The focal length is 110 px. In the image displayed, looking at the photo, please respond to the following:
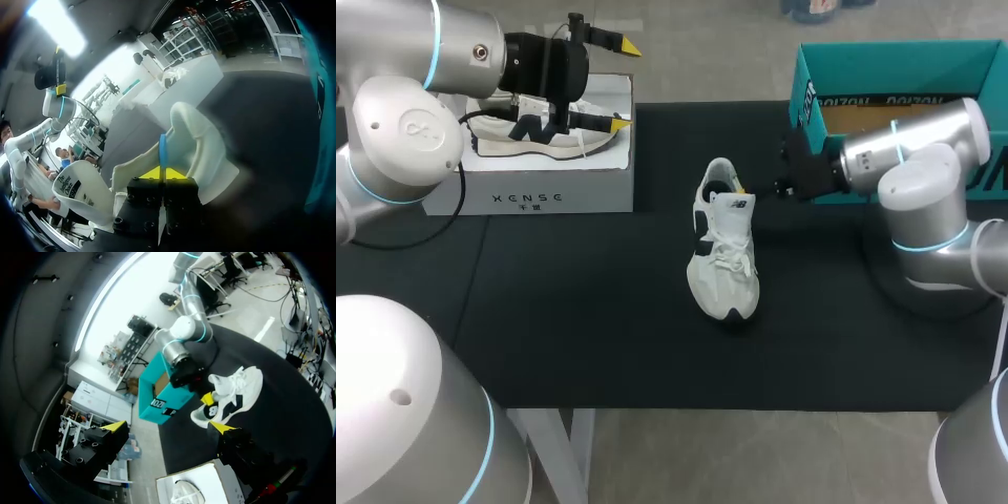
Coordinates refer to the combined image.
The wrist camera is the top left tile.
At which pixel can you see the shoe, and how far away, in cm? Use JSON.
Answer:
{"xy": [199, 147], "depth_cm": 9.4}

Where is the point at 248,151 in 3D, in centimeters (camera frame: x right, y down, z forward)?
(12.9, 3.7, 13.0)

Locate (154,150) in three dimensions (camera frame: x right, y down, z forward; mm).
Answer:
(-13, 29, 136)

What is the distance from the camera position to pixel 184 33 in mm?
2673

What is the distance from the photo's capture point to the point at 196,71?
277 mm

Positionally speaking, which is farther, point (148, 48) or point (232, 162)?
point (148, 48)

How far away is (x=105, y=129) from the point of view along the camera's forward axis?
3.57 meters

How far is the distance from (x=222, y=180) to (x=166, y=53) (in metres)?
5.19

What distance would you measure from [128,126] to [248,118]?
612mm

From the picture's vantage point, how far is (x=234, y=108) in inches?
8.22

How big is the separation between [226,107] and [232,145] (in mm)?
107

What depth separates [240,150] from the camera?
0.469 feet

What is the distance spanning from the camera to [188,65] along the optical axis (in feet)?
1.36

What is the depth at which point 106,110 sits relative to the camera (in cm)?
366.8

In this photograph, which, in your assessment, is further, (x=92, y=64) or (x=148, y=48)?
(x=148, y=48)

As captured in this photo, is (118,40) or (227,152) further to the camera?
(118,40)

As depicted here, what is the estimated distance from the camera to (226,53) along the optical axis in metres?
2.47

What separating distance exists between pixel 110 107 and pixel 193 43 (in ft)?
12.18
